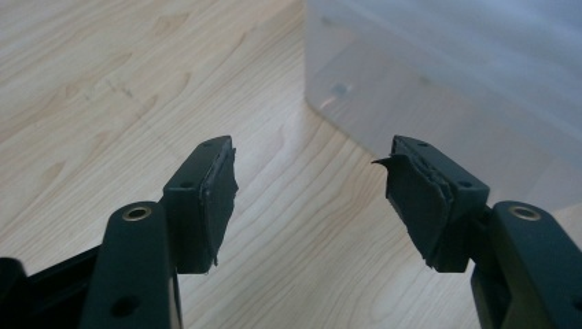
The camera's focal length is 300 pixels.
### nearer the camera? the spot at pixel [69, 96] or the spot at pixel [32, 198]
the spot at pixel [32, 198]

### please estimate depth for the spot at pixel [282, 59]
10.0 inches

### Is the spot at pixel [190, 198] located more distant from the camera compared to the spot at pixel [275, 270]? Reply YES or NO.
NO

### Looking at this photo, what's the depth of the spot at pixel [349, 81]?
7.1 inches

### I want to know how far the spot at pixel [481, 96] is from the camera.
4.5 inches

